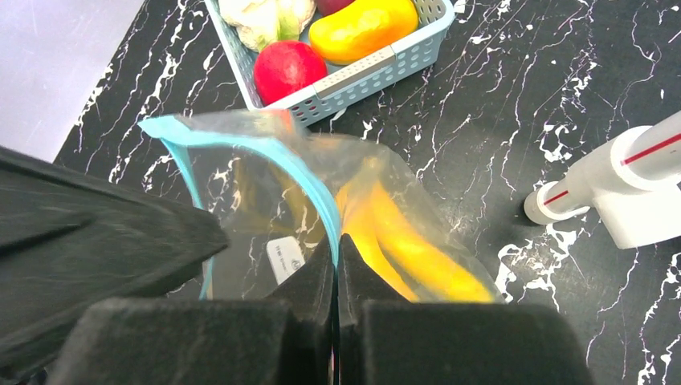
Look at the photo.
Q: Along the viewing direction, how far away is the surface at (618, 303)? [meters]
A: 0.311 meters
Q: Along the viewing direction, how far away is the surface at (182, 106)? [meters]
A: 0.447 meters
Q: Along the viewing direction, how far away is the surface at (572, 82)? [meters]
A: 0.357 meters
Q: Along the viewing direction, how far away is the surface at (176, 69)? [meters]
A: 0.461 meters
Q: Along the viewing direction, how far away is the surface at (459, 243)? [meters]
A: 0.347 meters
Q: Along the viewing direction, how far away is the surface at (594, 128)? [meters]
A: 0.344 meters
